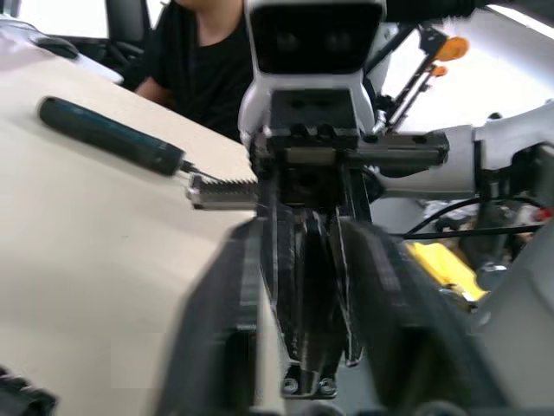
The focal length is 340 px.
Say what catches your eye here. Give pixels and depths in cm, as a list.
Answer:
- electric screwdriver (113,139): 42.7 cm

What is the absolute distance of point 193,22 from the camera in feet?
2.88

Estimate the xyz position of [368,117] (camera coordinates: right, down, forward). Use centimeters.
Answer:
(4.3, -4.1, 16.1)

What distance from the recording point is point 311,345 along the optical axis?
10.5 centimetres

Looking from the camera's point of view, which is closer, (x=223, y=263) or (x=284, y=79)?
(x=223, y=263)

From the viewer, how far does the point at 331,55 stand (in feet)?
0.44

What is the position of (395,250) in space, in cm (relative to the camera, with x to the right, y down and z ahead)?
(2.7, 1.0, 7.8)

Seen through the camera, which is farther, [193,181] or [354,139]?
[193,181]

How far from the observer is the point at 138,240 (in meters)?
0.33

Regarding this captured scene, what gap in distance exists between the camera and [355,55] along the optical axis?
13.6cm

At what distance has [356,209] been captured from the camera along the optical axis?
4.75 inches

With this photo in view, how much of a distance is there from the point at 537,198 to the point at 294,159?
0.25 metres

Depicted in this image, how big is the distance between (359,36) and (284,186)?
2.46 inches

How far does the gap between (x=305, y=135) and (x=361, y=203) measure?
3.3cm

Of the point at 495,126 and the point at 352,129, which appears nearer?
the point at 352,129

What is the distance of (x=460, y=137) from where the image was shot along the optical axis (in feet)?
0.96

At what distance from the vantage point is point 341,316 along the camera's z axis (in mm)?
100

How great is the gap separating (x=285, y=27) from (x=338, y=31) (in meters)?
0.02
